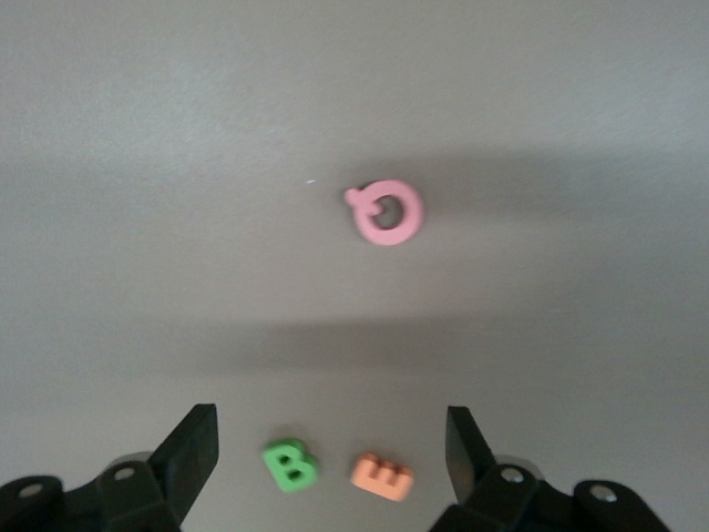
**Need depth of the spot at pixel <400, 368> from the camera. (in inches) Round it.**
about 10 in

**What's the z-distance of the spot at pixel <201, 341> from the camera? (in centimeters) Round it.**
about 24 cm

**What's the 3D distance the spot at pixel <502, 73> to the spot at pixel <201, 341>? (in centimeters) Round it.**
about 21 cm

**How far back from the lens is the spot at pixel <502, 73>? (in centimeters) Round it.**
about 20 cm

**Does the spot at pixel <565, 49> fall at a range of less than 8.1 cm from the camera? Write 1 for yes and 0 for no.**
0

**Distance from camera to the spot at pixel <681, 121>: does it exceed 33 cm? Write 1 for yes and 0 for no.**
0

